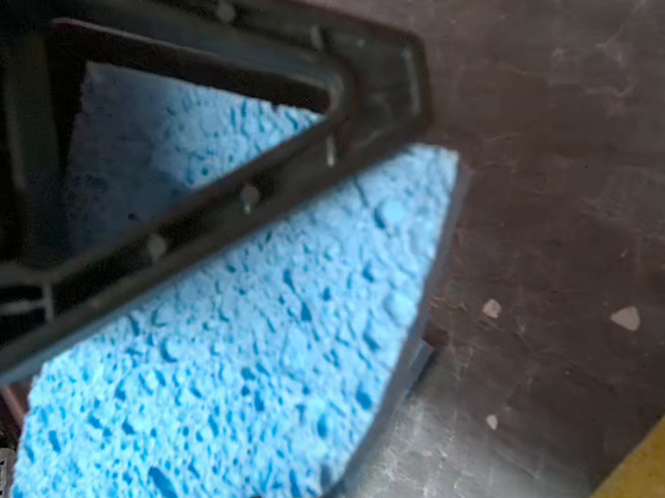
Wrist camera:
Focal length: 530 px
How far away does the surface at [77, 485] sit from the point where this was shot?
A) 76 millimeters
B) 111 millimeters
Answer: B
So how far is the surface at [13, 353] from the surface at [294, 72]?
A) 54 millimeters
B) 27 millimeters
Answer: A
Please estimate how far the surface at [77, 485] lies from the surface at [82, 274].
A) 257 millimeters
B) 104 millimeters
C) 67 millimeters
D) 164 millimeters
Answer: C
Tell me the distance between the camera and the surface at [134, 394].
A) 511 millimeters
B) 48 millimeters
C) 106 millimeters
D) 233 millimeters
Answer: C
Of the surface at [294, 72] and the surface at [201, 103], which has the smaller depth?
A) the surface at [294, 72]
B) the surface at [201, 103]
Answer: A
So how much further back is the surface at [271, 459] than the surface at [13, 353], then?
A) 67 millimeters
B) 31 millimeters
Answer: B
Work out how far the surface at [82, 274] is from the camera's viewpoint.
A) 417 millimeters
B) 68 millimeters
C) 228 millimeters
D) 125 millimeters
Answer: B
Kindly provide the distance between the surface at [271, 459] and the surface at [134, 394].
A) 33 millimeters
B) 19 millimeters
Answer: A
